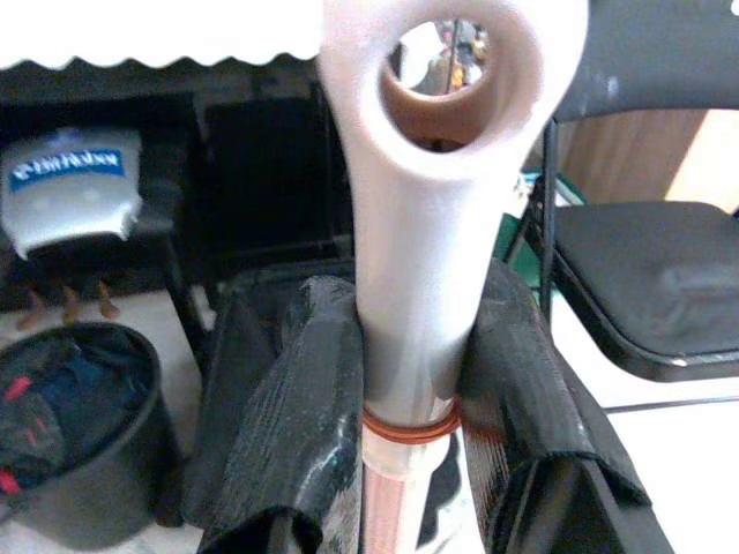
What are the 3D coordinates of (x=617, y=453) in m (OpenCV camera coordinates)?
(0.030, 0.022, 0.059)

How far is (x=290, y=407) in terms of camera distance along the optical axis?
6.2 centimetres

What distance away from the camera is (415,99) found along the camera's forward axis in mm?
67

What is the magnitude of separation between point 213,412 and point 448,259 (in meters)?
0.691

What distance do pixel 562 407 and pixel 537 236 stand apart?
2.381ft

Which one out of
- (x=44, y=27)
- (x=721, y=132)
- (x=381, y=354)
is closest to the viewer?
(x=381, y=354)

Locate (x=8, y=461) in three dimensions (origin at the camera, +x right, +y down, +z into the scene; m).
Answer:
(-0.455, 0.233, 0.582)

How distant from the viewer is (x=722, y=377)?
58.6 cm

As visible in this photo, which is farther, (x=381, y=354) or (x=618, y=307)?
(x=618, y=307)

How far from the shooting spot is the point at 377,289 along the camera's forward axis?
73 mm

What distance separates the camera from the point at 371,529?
140 mm

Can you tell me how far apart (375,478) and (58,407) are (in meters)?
0.676

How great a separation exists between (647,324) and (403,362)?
636 millimetres

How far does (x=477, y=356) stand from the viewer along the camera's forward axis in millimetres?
77

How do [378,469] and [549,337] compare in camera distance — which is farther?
[378,469]

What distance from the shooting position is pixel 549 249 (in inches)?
28.25

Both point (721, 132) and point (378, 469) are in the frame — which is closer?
point (378, 469)

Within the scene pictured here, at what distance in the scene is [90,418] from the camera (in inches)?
24.94

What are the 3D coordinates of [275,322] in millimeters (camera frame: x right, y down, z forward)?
(-175, 86, 825)

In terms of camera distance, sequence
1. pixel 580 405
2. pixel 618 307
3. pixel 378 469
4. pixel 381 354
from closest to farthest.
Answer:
pixel 580 405
pixel 381 354
pixel 378 469
pixel 618 307

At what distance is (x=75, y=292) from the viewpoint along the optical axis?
1.069 metres

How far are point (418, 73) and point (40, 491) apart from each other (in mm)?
711
